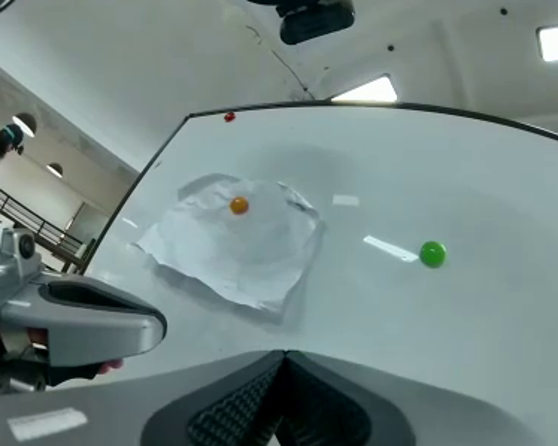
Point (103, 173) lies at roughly 3.87m from the camera.
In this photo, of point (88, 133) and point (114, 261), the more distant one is point (88, 133).
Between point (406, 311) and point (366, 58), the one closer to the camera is point (406, 311).
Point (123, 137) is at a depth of 2.42m.
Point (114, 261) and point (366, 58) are 2.65m apart.
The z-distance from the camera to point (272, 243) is 0.32m.
